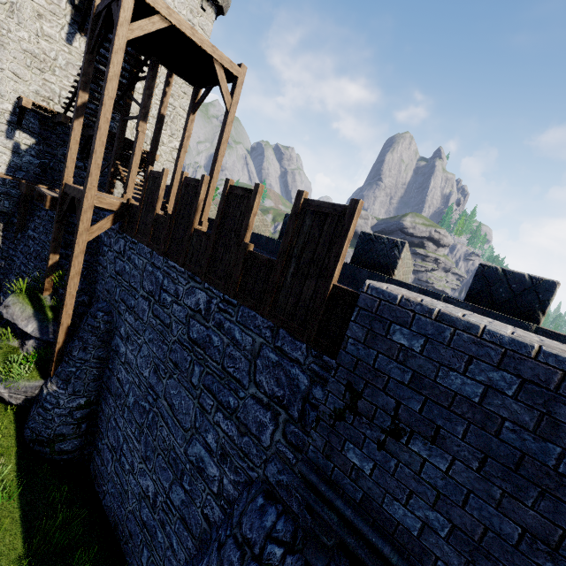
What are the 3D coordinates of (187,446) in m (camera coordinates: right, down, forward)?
(-2.07, 3.55, 6.16)

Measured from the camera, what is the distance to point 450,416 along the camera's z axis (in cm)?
269

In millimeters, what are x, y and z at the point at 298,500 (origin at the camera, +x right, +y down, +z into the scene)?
(233, 3280, 4258)

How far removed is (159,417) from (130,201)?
21.5 ft

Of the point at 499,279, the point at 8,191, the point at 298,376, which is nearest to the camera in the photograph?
the point at 298,376

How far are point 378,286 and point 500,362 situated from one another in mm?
1309

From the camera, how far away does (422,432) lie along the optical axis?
9.29 feet

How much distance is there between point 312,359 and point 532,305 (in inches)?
187

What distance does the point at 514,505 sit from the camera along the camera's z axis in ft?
7.70

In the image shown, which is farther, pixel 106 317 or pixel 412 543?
pixel 106 317

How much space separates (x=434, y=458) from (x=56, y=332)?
35.9 ft

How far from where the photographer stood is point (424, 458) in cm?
280

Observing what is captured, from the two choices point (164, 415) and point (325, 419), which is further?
point (164, 415)

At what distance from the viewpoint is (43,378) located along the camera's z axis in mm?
9648

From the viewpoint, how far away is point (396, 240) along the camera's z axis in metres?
7.36

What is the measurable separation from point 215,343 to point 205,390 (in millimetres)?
1026

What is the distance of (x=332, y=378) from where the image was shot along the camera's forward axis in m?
3.53

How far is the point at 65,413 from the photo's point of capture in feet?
29.5

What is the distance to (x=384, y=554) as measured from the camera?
289 centimetres

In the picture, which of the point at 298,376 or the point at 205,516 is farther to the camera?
the point at 205,516

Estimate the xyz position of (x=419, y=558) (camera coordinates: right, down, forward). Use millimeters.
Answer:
(1332, 2685, 2758)

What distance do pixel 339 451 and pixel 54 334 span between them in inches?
438

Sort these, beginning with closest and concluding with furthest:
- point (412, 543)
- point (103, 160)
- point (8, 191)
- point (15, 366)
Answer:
1. point (412, 543)
2. point (15, 366)
3. point (8, 191)
4. point (103, 160)
